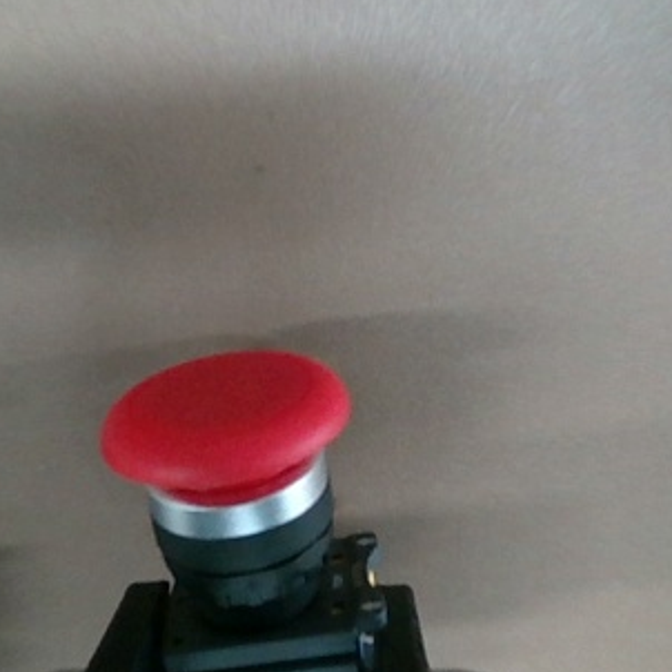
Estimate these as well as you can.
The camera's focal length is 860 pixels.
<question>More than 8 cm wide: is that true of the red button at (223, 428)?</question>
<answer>No</answer>
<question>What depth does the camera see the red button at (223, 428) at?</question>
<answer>13.4 cm or so.</answer>
